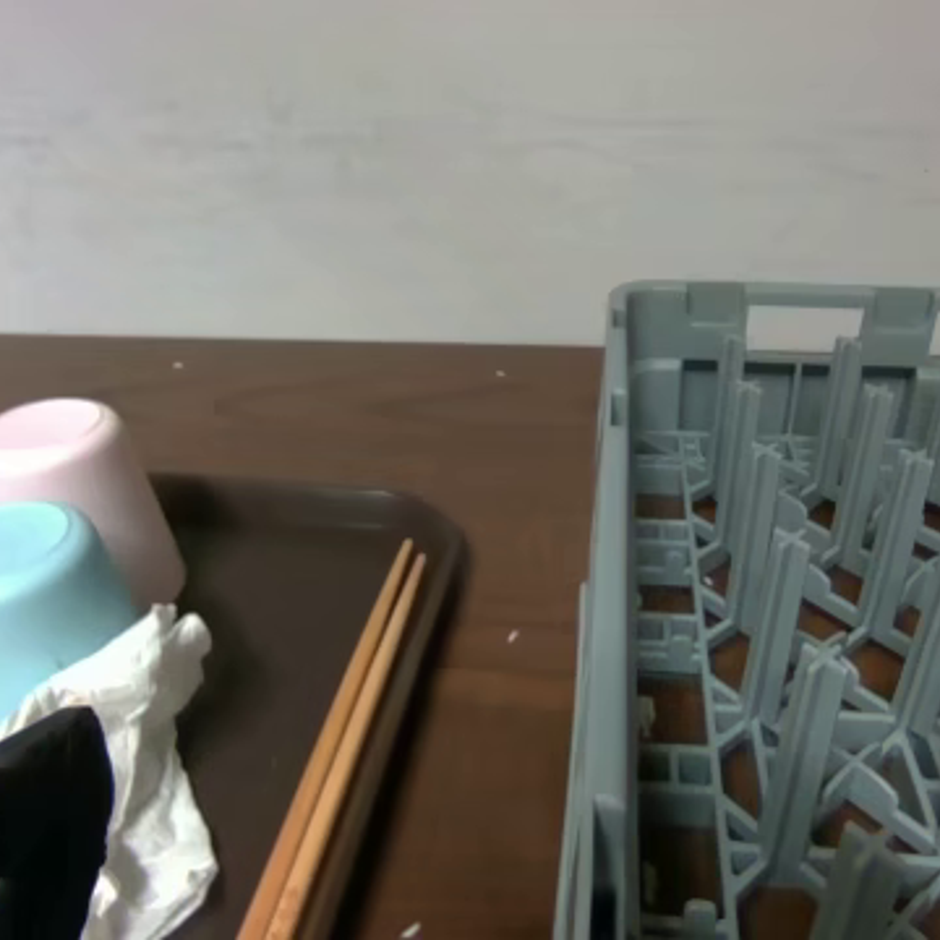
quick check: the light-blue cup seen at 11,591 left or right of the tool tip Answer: Left
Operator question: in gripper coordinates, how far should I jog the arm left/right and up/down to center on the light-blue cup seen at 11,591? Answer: 15.5 centimeters left; 6.3 centimeters down
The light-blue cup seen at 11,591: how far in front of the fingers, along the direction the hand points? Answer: 13.5 centimeters
